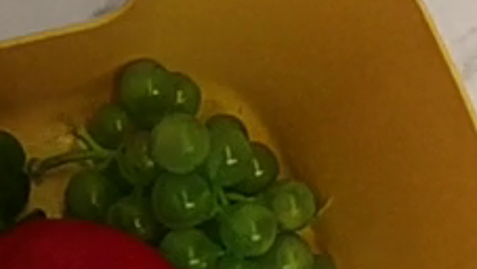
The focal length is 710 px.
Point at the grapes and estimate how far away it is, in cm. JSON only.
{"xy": [198, 202], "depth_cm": 22.1}
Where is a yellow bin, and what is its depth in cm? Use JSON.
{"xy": [471, 179], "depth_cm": 17.1}
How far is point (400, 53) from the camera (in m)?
0.184
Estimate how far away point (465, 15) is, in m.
0.320
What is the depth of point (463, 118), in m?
0.168
